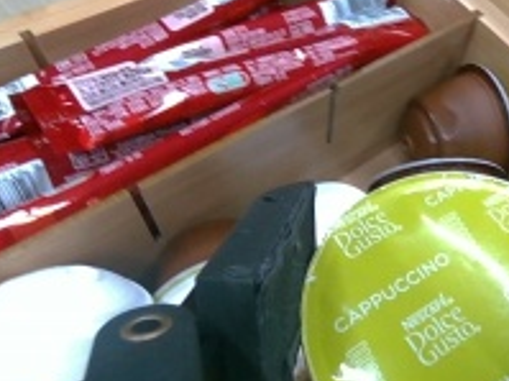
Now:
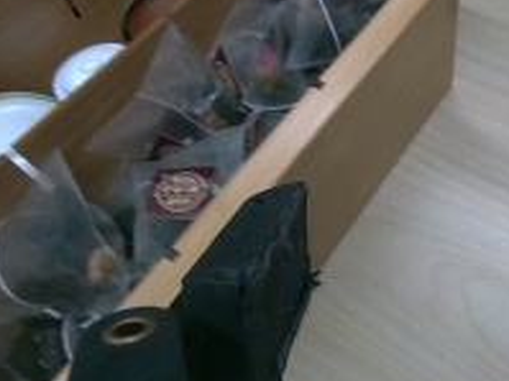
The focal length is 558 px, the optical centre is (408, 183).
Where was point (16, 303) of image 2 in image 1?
out of view
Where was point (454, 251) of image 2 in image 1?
out of view
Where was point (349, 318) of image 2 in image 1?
out of view
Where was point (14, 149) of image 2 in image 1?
out of view
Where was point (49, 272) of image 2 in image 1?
out of view
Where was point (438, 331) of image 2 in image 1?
out of view
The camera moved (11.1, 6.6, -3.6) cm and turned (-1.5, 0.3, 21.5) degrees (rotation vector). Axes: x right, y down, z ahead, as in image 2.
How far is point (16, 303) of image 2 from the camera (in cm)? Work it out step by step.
Same point in image 1: out of view, so can't triangulate
Depth by eye ≈ 17.0 cm
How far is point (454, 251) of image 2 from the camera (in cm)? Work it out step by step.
Same point in image 1: out of view, so can't triangulate
Depth by eye ≈ 23.2 cm
